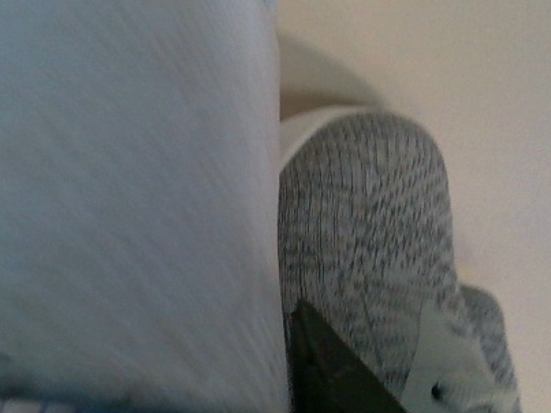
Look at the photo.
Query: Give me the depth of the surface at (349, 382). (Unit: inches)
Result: 3.0 inches.
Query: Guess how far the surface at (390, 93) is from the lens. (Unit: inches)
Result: 7.5 inches.
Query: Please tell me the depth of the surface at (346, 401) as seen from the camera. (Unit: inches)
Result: 2.9 inches.
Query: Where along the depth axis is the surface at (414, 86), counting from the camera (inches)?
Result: 7.4 inches.
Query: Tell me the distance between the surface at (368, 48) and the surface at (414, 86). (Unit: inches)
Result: 0.8 inches.
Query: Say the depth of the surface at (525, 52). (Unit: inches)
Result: 6.8 inches.
